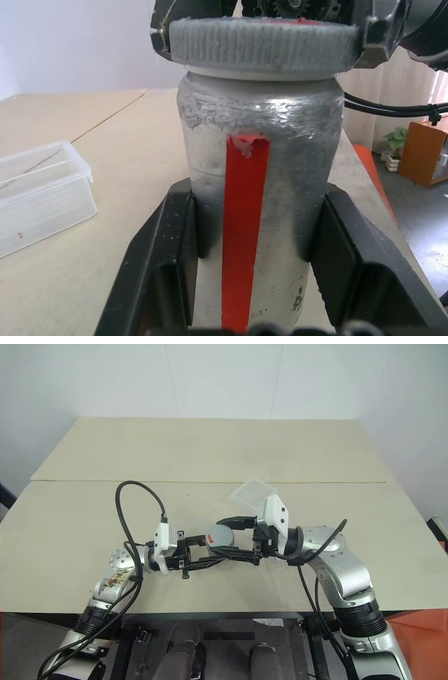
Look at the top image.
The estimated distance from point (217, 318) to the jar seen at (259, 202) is 5.2 cm.
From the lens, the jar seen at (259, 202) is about 6.6 cm away.
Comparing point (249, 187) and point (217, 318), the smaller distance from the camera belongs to point (249, 187).
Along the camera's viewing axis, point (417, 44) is 20.4 cm out.
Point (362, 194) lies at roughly 22.9 cm from the camera.
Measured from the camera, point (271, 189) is 6.5 cm away.
